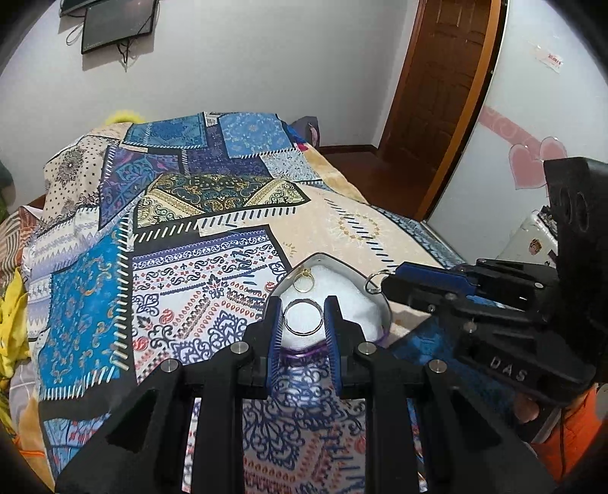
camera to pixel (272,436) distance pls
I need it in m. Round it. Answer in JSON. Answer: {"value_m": 0.13}
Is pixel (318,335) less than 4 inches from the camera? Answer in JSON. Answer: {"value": false}
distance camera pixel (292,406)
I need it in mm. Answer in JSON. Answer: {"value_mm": 145}
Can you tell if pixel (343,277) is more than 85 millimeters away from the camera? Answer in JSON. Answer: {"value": true}
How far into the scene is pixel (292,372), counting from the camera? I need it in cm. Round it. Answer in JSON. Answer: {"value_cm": 17}
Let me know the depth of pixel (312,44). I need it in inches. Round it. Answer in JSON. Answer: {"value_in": 44}
